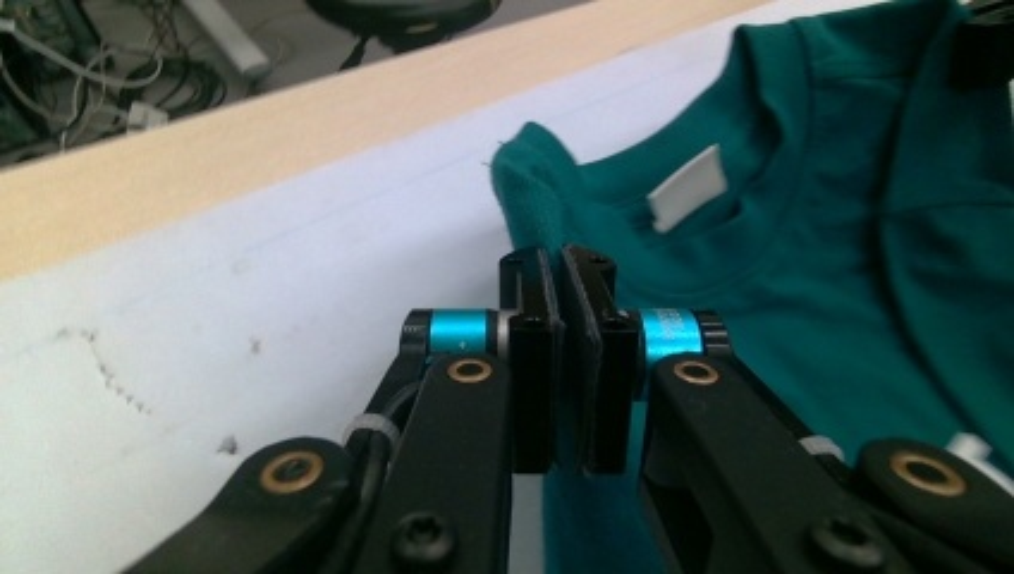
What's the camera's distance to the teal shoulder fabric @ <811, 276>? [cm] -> about 20.5 cm
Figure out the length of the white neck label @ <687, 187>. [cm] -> about 3.4 cm
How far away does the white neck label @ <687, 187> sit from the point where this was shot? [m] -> about 0.195 m
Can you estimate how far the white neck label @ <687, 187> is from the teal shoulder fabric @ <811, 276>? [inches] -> about 2.5 in
